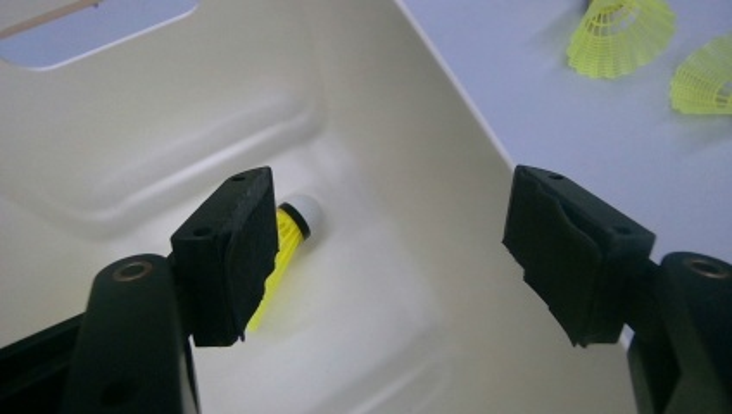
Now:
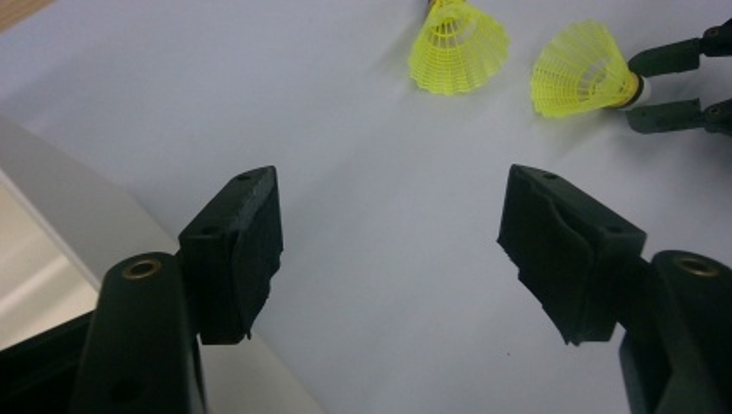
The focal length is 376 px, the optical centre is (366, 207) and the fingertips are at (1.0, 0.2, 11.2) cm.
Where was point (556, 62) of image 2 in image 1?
[701, 67]
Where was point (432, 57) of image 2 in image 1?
[585, 42]
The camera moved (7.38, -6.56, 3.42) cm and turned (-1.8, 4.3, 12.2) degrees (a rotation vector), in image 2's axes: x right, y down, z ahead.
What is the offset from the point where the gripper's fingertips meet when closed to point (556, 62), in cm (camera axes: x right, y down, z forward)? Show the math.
Match in image 1: (701, 67)
Lens distortion: small
With the camera's turn undone = (701, 67) rotated by (1.8, -4.3, -12.2) degrees = (622, 0)
Parallax in x = 622 − 556 = 66 px
Pixels from centre = 622 − 366 = 256 px
Depth = (focal length × move right − pixels from centre × move ahead) ÷ parallax = (376 × 7.38 − 256 × 3.42) ÷ 66 = (2774.88 − 875.52) ÷ 66 = 1899.36 ÷ 66 = 28.8 cm
Right of the camera ≈ 14.7 cm
Down from the camera ≈ -11.2 cm
Offset = (right, down, depth) − fingertips = (14.7, -11.2, 28.8) − (1.0, 0.2, 11.2) = (13.7, -11.4, 17.6) cm
Between the fingers? no
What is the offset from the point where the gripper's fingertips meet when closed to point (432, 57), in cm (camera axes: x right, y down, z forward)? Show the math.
Match in image 1: (585, 42)
Lens distortion: small
With the camera's turn undone = (585, 42) rotated by (1.8, -4.3, -12.2) degrees = (513, -5)
Parallax in x = 513 − 432 = 81 px
Pixels from centre = 513 − 366 = 147 px
Depth = (focal length × move right − pixels from centre × move ahead) ÷ parallax = (376 × 7.38 − 147 × 3.42) ÷ 81 = (2774.88 − 502.74) ÷ 81 = 2272.14 ÷ 81 = 28.1 cm
Right of the camera = (x − centre x) × depth ÷ focal length = (432 − 366) × 28.1 ÷ 376 = 4.9 cm
Down from the camera = (y − centre y) × depth ÷ focal length = (57 − 207) × 28.1 ÷ 376 = -11.2 cm
Offset = (right, down, depth) − fingertips = (4.9, -11.2, 28.1) − (1.0, 0.2, 11.2) = (3.9, -11.4, 16.9) cm
Between the fingers? no
